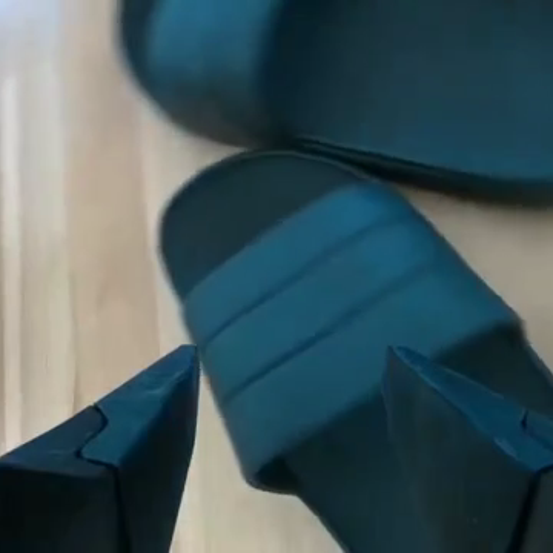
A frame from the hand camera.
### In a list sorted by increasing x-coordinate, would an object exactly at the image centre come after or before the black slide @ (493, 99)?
before

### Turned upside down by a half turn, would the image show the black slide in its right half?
no

